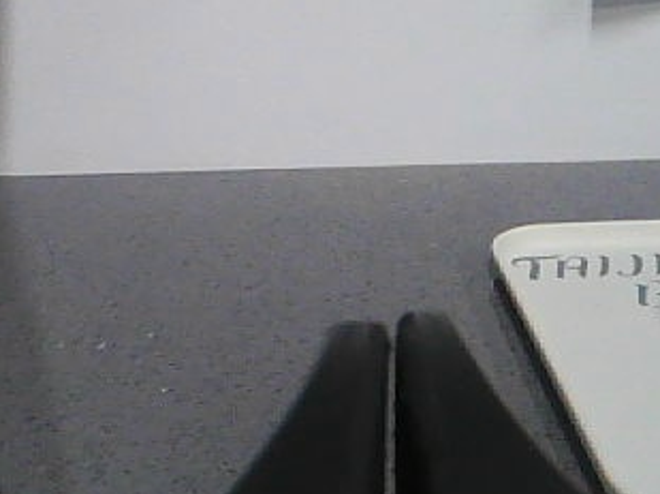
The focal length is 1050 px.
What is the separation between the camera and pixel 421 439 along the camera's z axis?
0.307 ft

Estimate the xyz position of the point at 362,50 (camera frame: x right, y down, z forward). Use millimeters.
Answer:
(21, -131, 695)

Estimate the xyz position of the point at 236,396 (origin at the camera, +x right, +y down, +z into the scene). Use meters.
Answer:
(-0.037, 0.058, 0.428)

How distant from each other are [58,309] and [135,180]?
19.6 cm

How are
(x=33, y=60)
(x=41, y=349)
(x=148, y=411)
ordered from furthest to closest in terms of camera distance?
1. (x=33, y=60)
2. (x=41, y=349)
3. (x=148, y=411)

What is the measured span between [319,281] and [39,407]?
15.8 centimetres

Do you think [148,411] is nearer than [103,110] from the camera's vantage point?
Yes

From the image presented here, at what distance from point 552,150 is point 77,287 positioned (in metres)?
0.349

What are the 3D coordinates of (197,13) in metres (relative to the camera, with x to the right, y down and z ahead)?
(-0.087, -0.152, 0.682)

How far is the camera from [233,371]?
0.447 metres

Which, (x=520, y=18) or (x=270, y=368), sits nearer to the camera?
(x=270, y=368)

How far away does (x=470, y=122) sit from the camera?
716mm

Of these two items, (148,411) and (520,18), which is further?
(520,18)

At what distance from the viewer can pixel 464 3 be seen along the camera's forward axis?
0.686 meters

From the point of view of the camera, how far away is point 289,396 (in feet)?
1.403

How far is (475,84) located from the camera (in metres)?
0.706

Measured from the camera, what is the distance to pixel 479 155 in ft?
2.375

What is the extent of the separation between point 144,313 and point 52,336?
42 millimetres

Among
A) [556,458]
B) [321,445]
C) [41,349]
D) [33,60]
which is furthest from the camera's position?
[33,60]

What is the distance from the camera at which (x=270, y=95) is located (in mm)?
704

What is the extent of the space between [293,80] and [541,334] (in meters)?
0.313

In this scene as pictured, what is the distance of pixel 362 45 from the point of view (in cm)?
69.4

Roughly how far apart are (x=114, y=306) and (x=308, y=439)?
42.9cm
